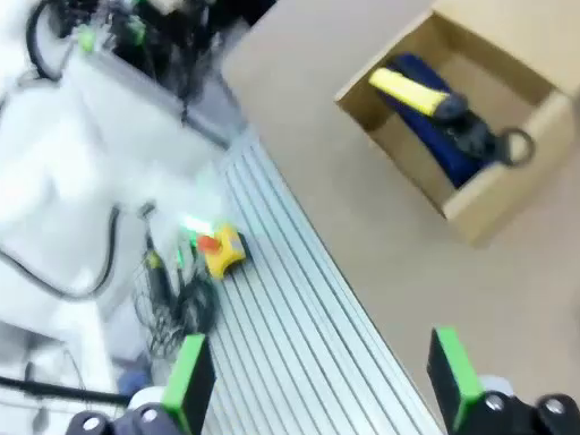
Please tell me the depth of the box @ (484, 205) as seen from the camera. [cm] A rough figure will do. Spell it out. Thirty-nine centimetres
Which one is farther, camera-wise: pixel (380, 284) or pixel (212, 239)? Pixel (212, 239)
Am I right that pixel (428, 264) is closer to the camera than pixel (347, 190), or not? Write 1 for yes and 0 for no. 1
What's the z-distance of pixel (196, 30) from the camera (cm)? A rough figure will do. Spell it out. Two hundred eighty centimetres
